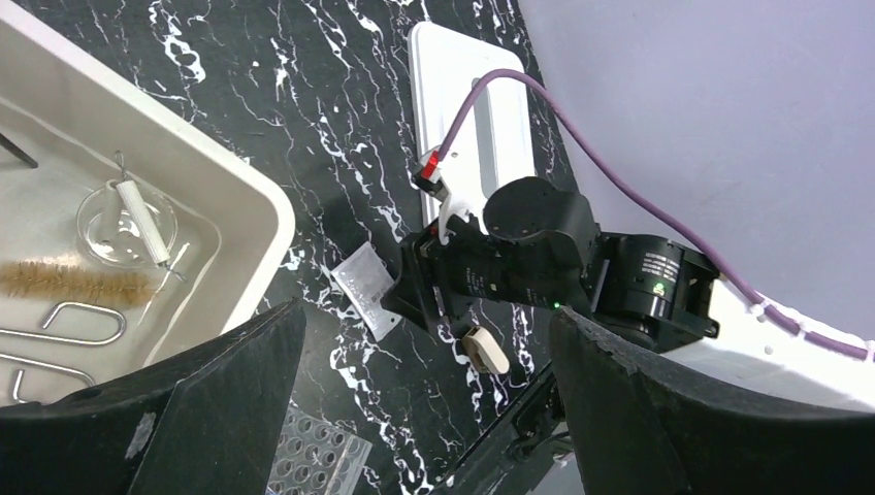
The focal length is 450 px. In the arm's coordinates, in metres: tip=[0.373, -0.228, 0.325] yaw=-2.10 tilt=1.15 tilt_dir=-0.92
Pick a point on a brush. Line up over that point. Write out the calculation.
Brush: at (72, 283)
Where the gripper would land: (191, 306)
Error right in the image: about -0.082 m
Error up in the image: about 0.016 m
Image right, in the arm's axes = (cos(yaw), sin(yaw)) = (cos(-2.10), sin(-2.10)) = (-0.505, -0.863)
Image up, in the arm's axes = (-sin(yaw), cos(yaw)) = (0.863, -0.505)
Move = error right * image right + error up * image up = -0.082 * (-0.505, -0.863) + 0.016 * (0.863, -0.505) = (0.055, 0.063) m
Target = tip + move = (0.373, -0.228) + (0.055, 0.063) = (0.428, -0.165) m
Length of the move = sqrt(0.055^2 + 0.063^2) = 0.084 m
Already lined up (within 0.02 m)? 0.084 >= 0.02, so no
